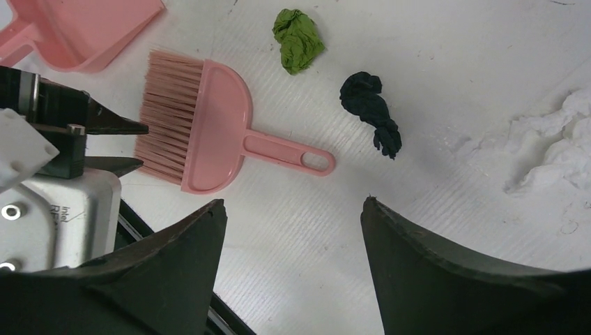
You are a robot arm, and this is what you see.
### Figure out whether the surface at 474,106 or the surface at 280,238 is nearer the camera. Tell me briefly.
the surface at 474,106

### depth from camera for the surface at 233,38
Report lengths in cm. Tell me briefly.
Around 26.0 cm.

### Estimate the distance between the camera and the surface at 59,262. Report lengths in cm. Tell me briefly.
It's roughly 10.3 cm from the lens.

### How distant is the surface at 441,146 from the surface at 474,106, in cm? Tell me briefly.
I get 3.5 cm.

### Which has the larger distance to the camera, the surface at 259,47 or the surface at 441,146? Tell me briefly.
The surface at 259,47 is further away.

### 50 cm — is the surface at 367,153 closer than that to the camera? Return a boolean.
true

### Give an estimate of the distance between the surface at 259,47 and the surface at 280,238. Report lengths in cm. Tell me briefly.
Looks like 16.5 cm.

